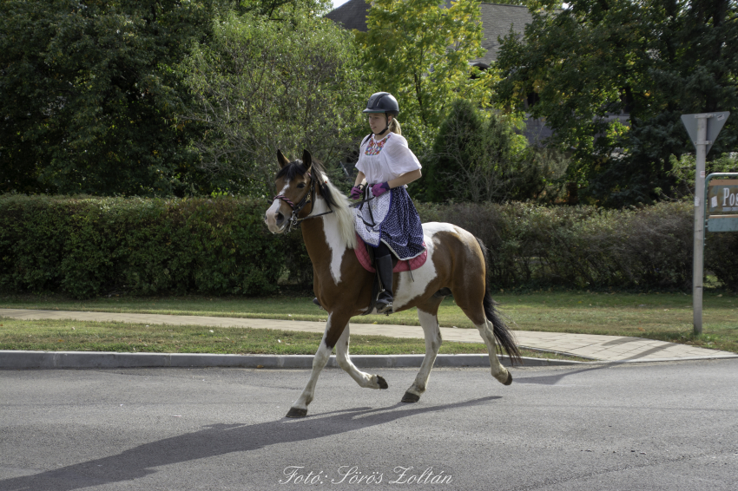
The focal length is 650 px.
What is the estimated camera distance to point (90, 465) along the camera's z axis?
4336mm

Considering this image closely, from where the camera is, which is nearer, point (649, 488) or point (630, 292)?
point (649, 488)

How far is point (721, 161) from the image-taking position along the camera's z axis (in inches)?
718

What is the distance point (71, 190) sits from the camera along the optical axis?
846 inches

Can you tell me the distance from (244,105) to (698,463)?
1600cm

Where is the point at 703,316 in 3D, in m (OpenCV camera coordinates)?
(6.58, 1.39, 12.85)

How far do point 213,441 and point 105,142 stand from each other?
19230mm

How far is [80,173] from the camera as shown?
2202 cm

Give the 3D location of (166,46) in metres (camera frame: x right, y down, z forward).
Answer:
(-6.78, -6.66, 21.86)

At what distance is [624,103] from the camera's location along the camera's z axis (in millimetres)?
25703

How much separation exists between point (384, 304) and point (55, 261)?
13.4 meters

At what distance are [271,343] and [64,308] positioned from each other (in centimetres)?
712

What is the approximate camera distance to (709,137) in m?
10.0

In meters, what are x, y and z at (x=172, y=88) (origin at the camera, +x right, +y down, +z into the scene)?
(-6.31, -5.03, 20.97)

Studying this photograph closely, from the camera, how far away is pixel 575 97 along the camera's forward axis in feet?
80.0

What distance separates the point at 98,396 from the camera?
6500 mm

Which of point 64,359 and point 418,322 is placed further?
point 418,322

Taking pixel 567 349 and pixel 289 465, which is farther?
pixel 567 349

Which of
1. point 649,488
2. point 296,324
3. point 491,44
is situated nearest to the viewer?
point 649,488

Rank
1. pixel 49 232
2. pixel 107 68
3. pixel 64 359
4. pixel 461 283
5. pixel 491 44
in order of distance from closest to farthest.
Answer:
pixel 461 283 < pixel 64 359 < pixel 49 232 < pixel 107 68 < pixel 491 44

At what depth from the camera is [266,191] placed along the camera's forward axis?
64.3 feet

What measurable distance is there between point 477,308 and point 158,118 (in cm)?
1864

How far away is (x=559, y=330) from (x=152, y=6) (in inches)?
704
